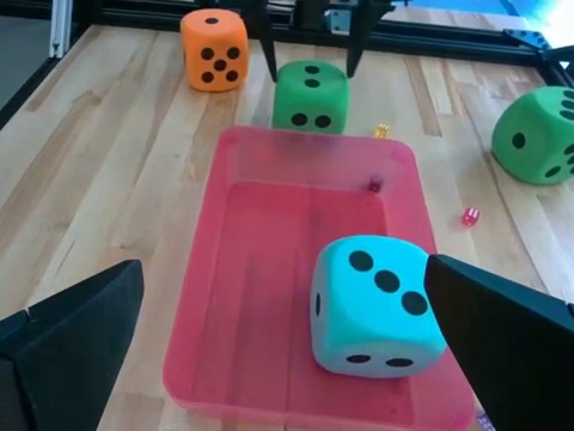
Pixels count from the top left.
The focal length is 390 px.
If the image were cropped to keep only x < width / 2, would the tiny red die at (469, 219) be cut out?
yes

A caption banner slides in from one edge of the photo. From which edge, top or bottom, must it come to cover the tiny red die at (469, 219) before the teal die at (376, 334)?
top

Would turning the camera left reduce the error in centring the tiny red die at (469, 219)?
no

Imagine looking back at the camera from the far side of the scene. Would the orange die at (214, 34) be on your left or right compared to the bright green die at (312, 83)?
right

